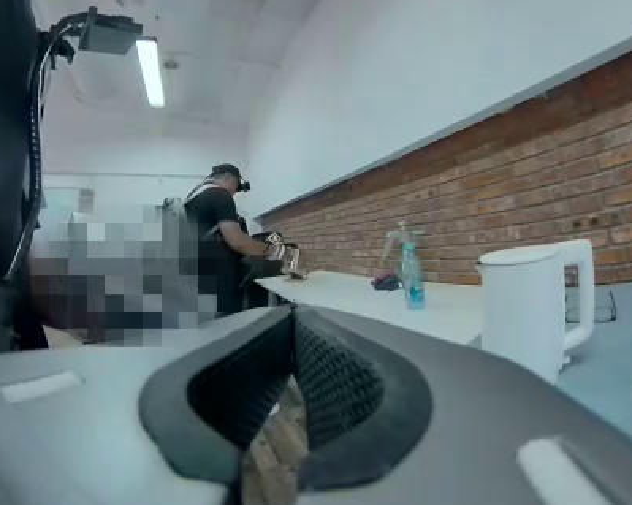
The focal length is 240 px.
How far into the scene is the spot at pixel (412, 116), counting from the camera? (Unit: feet) No need to be exact.
roughly 3 ft

How far into the scene is the spot at pixel (262, 105), counting from the camera? (Unit: feet) No need to be exact.
roughly 9 ft

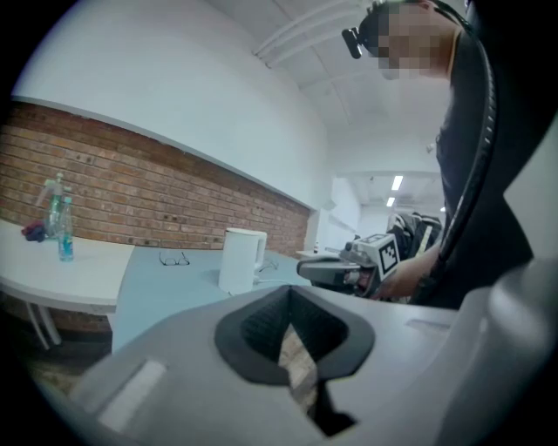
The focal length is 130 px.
How far into the scene is the spot at pixel (166, 154), counting from the camera? (Unit: feet) No need to be exact.
roughly 2 ft

How far into the scene is the spot at pixel (282, 179), counting from the camera? (Unit: feet) No need to be exact.
roughly 5 ft

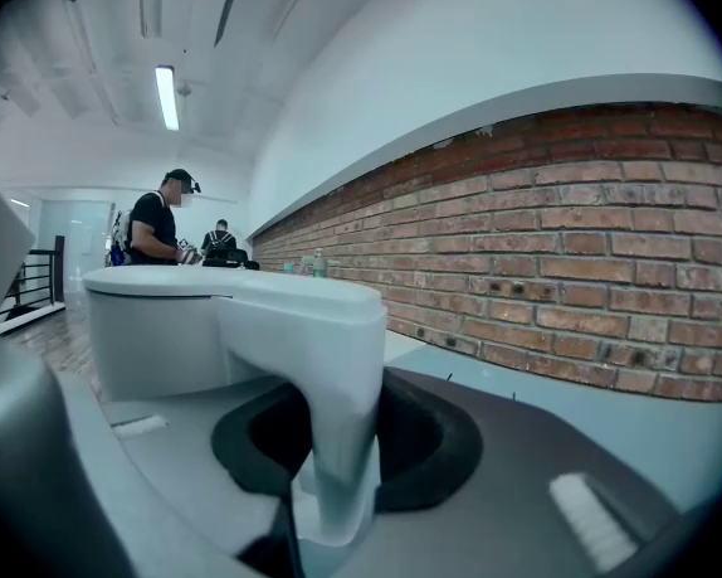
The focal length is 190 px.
How far into the scene is the spot at pixel (369, 185), counting from the camera? (Unit: feet) No need to be exact.
roughly 3 ft

How far into the scene is the spot at pixel (301, 121), counting from the camera? (Unit: feet) No need to be exact.
roughly 4 ft

